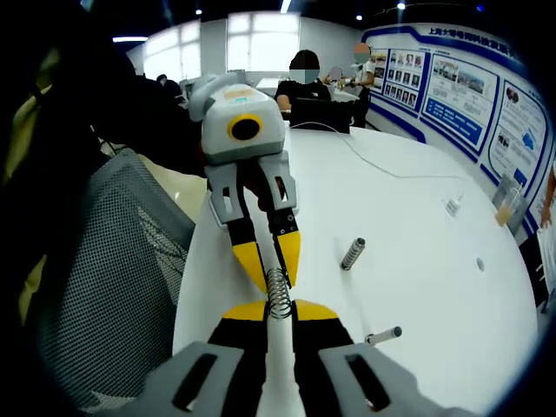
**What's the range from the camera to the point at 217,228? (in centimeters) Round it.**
The camera is 27 cm from the point at 217,228.

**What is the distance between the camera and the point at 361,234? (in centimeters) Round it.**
Estimated at 28 cm.

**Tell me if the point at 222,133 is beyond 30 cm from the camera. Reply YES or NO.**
NO

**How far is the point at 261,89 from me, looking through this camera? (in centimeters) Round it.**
162 cm from the camera.

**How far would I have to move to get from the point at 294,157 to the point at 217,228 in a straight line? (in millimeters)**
Around 270 mm, point to point.

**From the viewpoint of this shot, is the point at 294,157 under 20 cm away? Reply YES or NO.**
NO

